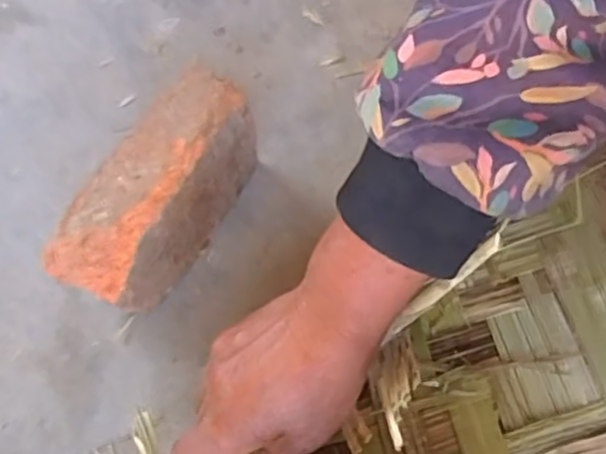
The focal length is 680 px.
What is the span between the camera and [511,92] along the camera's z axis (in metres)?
0.276

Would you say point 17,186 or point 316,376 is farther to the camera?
point 17,186

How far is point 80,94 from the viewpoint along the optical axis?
0.587 meters

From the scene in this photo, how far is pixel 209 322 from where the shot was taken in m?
0.493

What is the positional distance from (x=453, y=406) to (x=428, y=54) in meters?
0.259

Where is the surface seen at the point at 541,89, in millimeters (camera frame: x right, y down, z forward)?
(96, -55, 272)

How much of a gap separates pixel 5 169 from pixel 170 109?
196mm

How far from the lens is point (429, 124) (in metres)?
0.282

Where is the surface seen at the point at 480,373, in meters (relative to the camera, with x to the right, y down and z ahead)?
(0.119, 0.098, 0.453)

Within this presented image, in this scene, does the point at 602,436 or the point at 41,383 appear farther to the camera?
the point at 41,383

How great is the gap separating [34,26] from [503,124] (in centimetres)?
48.4

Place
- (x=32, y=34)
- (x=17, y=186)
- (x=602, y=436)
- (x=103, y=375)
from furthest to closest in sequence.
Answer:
(x=32, y=34) → (x=17, y=186) → (x=103, y=375) → (x=602, y=436)

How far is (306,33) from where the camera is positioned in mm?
592

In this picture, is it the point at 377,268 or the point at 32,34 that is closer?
the point at 377,268

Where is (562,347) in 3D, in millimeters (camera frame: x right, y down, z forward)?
(174, 81, 453)

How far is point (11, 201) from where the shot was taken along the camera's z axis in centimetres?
54.4

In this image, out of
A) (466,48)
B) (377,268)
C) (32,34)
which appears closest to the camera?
(466,48)

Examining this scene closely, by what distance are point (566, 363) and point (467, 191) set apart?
223 mm

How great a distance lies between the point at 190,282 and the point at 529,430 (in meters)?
0.254

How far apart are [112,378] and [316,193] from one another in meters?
0.201

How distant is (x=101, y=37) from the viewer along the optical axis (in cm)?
60.4

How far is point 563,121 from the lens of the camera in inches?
11.00

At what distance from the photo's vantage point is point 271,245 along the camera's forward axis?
1.673ft
